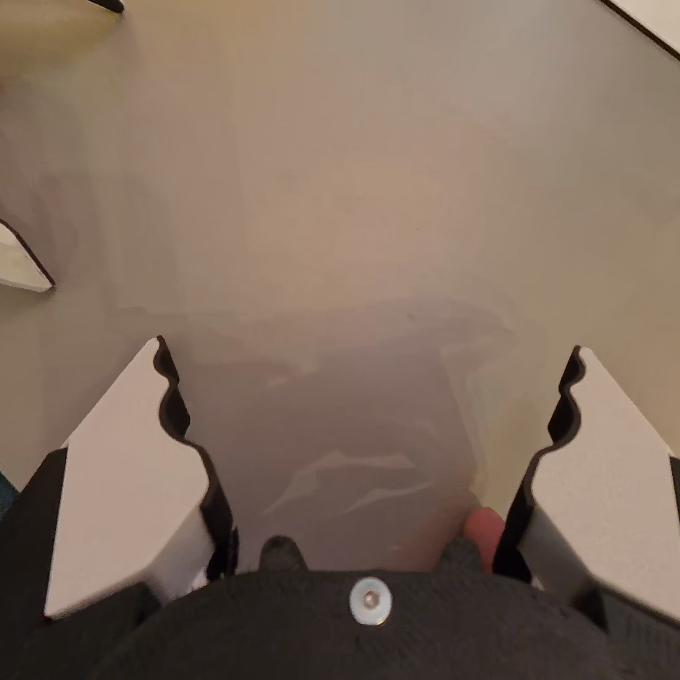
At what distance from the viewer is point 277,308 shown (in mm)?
154

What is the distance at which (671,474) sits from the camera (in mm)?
66

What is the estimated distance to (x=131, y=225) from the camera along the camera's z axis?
161 mm

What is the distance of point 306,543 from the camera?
0.414ft

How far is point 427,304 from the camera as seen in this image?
0.158 meters

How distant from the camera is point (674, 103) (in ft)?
0.677

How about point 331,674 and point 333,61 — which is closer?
point 331,674

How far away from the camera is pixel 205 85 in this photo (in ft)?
0.610

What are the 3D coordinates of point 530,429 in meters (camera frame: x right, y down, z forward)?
(0.084, 0.040, 0.143)

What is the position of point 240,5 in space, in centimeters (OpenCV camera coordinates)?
(-5.0, -17.6, 20.3)

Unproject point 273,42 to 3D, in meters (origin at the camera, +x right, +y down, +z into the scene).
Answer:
(-0.033, -0.154, 0.198)

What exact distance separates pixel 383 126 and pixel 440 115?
3.3 cm

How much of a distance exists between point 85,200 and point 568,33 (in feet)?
0.943

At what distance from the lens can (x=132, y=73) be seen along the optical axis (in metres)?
0.185

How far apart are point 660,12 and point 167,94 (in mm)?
310

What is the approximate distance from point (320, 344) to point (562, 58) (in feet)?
0.759

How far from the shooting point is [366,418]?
141mm

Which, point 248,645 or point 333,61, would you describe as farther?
point 333,61

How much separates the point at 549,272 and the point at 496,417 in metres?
0.079
